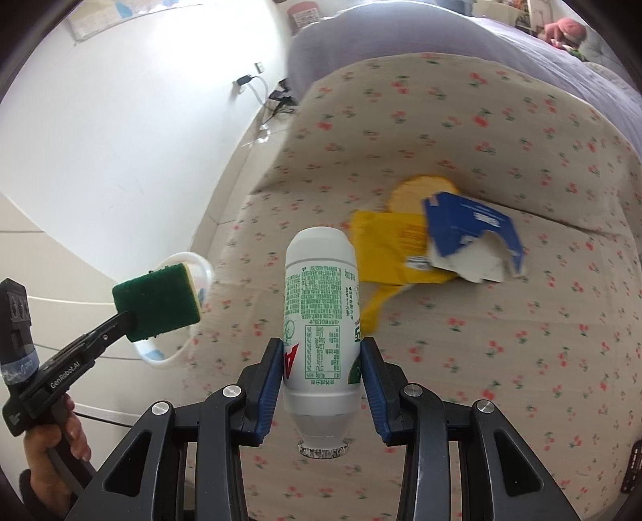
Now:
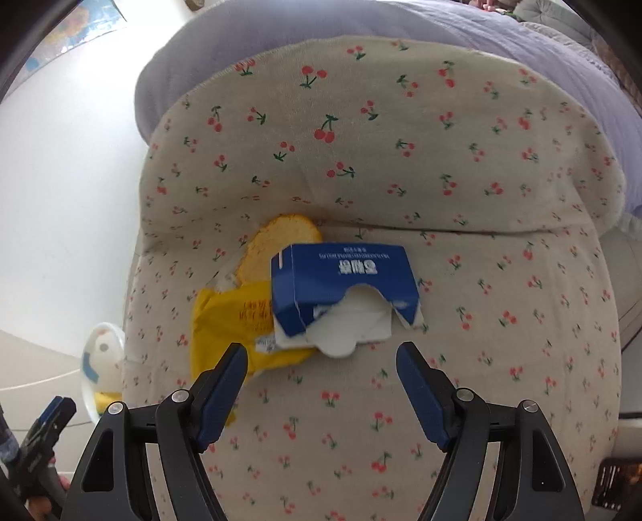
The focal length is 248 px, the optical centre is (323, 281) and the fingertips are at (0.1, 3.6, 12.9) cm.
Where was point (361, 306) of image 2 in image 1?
[486, 250]
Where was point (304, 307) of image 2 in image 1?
[456, 234]
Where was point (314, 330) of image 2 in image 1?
[456, 258]
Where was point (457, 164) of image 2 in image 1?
[552, 164]
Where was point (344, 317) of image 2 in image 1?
[475, 255]
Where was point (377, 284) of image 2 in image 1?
[500, 234]
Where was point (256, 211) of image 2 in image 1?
[400, 168]
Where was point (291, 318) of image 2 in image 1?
[446, 241]
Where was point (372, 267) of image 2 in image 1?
[496, 222]
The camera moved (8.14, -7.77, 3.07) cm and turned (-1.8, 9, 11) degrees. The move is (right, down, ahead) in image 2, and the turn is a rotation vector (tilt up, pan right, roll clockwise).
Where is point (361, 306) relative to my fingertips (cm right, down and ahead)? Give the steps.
In image 1: (486, 250)
Lens distortion: too large to triangulate
Estimated depth ≈ 18.6 cm
Right of the camera = (x - centre x) * depth / focal length = (361 - 323) * 18.6 / 248 = 2.9 cm
Down from the camera = (y - centre y) * depth / focal length = (306 - 281) * 18.6 / 248 = 1.9 cm
Offset = (right, down, depth) - fingertips = (2.9, 1.9, 18.6) - (0.1, 3.6, 12.9) = (2.8, -1.7, 5.7) cm
If I closed now, would that point be between the fingertips? no
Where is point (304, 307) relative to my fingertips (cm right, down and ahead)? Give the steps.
In image 1: (456, 234)
Lens distortion: too large to triangulate
Estimated depth ≈ 15.7 cm
Right of the camera = (x - centre x) * depth / focal length = (304 - 323) * 15.7 / 248 = -1.2 cm
Down from the camera = (y - centre y) * depth / focal length = (307 - 281) * 15.7 / 248 = 1.6 cm
Offset = (right, down, depth) - fingertips = (-1.2, 1.6, 15.7) - (0.1, 3.6, 12.9) = (-1.3, -2.0, 2.8) cm
If I closed now, would that point be between the fingertips? no
